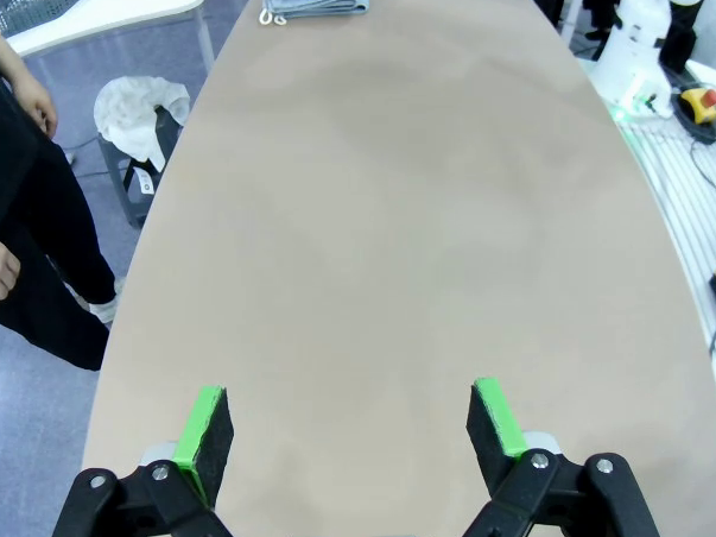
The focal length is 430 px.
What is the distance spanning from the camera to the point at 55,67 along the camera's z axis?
2.355 metres

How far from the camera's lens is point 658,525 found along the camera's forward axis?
25.5 centimetres

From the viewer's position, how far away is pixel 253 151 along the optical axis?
0.480 meters

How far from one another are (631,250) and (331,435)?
1.196 feet

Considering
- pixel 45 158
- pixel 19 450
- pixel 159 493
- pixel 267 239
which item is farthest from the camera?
pixel 19 450

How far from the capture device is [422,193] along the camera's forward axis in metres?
0.444

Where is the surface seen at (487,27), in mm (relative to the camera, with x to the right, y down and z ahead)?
(232, -429, 663)

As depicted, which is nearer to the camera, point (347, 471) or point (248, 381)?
point (347, 471)

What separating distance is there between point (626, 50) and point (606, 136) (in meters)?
0.361

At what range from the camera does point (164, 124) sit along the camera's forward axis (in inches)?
49.18

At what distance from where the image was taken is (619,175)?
46.8cm

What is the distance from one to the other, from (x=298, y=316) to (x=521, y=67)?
52.4 centimetres

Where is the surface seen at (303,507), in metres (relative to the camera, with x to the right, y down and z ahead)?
(-0.040, 0.176, 0.282)

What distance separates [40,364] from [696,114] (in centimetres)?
213.4

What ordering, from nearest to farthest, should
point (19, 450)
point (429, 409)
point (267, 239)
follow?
point (429, 409), point (267, 239), point (19, 450)

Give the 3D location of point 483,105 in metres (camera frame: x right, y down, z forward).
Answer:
(0.168, -0.218, 0.531)

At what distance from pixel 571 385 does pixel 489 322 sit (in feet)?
0.304

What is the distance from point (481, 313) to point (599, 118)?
38.8 centimetres

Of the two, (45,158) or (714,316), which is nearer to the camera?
(714,316)

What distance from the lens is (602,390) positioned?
0.327m

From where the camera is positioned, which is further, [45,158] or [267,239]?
[45,158]

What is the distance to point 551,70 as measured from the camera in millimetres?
595

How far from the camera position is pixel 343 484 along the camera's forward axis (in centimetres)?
29.2
